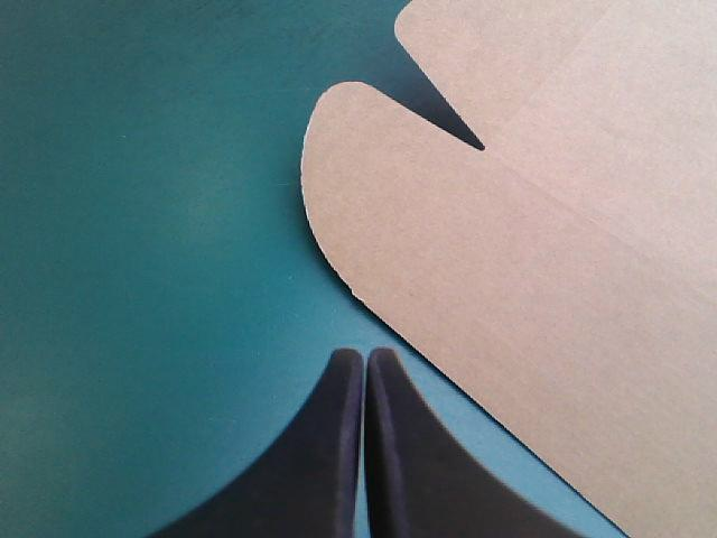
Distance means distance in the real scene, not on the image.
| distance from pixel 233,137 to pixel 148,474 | 18.9 cm |
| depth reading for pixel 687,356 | 25.0 cm |
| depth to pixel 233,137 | 33.1 cm |
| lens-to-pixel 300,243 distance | 28.7 cm |
